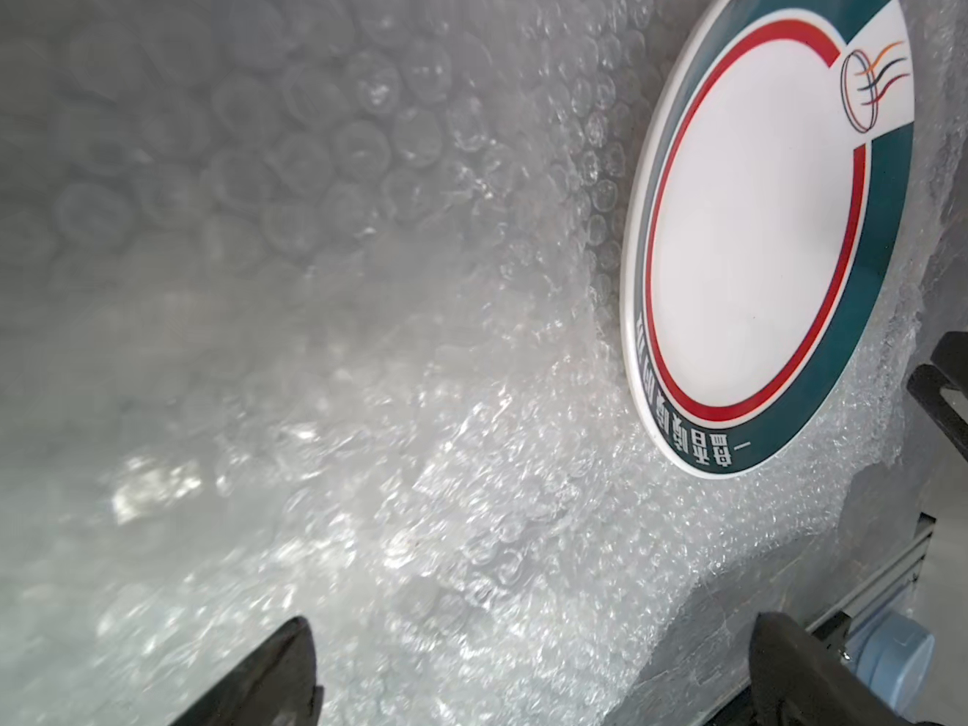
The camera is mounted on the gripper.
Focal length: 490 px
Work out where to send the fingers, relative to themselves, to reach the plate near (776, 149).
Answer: Right: 103 millimetres, up: 75 millimetres, forward: 167 millimetres.
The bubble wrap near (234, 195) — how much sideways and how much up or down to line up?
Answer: Left: 67 millimetres, up: 73 millimetres.
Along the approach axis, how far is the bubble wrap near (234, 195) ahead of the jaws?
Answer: 52 millimetres.
